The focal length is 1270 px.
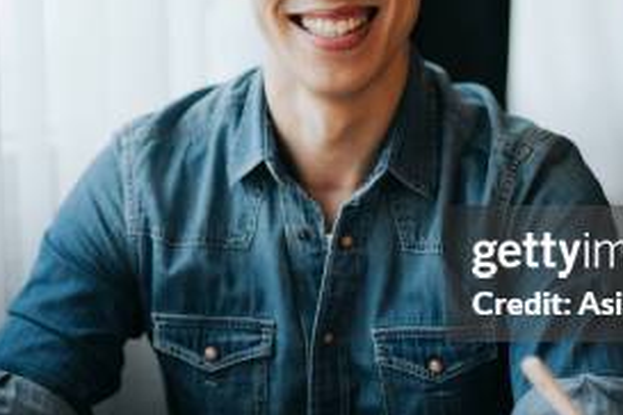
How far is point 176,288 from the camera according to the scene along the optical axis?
3.34 feet

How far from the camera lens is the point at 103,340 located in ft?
3.29

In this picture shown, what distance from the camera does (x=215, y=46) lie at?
1045mm

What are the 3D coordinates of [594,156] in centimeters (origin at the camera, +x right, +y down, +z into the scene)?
(22, -4, 100)

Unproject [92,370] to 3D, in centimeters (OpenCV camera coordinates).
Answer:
(-17, 13, 100)

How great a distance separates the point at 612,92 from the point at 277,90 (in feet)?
0.90

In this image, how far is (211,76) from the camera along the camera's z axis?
1046 millimetres

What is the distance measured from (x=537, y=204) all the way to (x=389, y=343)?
156 millimetres

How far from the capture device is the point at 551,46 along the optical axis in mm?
1027

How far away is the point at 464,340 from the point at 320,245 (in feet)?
0.46

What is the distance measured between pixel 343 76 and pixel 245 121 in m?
0.09

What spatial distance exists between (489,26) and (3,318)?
0.46 m

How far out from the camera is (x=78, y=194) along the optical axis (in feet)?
3.35

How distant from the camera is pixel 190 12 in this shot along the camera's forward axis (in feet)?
3.35

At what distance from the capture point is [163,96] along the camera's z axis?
104 centimetres

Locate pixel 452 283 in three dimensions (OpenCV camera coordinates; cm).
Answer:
(11, 6, 97)

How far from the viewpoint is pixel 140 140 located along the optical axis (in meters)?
1.03

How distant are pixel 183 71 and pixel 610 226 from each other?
0.36m
